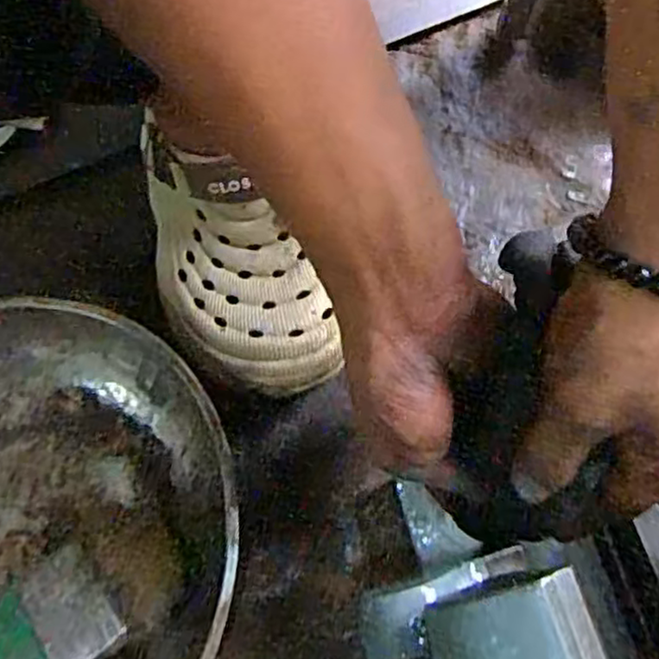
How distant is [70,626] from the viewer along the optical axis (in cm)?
39.9

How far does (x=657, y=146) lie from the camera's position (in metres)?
0.21

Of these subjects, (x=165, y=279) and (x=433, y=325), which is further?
(x=165, y=279)

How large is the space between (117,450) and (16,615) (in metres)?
0.09

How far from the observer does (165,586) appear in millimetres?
413

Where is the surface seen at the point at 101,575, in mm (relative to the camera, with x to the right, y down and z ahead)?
(-120, 123, 409)

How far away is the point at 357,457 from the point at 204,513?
9.3 cm

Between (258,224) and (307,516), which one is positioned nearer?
(258,224)

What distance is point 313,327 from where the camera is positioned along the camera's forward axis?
40.5 centimetres

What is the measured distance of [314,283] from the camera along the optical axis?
0.41 m

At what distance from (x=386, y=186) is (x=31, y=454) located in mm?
319

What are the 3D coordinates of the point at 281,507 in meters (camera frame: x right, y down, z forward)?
(-0.027, 0.098, 0.445)

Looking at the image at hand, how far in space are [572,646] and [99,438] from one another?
0.30 meters

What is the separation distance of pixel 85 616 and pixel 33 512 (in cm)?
8.2

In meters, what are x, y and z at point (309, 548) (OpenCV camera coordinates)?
(-0.010, 0.118, 0.440)

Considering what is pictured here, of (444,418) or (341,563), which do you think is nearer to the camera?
(444,418)

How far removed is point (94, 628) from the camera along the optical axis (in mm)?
399

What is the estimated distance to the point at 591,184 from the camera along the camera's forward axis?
0.48 meters

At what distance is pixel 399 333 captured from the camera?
278 mm

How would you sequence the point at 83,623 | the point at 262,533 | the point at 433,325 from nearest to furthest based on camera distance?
the point at 433,325, the point at 83,623, the point at 262,533

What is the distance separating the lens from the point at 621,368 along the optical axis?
0.24 meters

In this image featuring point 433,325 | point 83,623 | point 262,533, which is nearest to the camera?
point 433,325

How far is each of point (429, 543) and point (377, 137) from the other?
0.832ft
